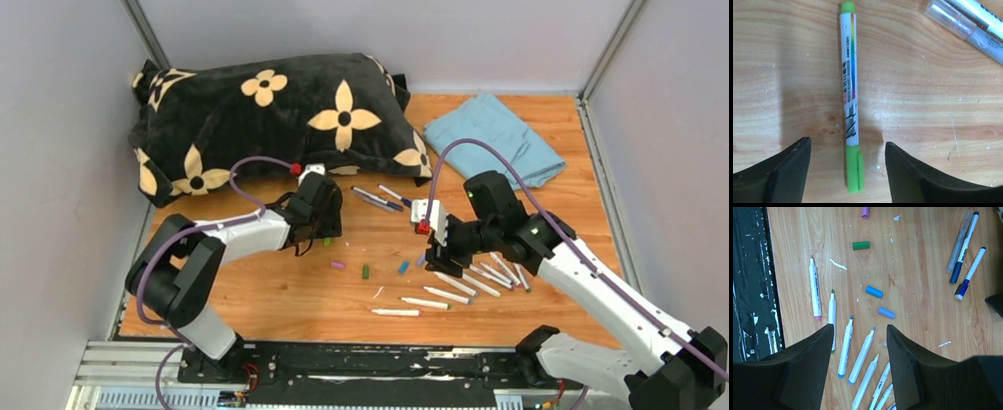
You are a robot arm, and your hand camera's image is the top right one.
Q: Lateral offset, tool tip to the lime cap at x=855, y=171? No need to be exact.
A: 7 mm right.
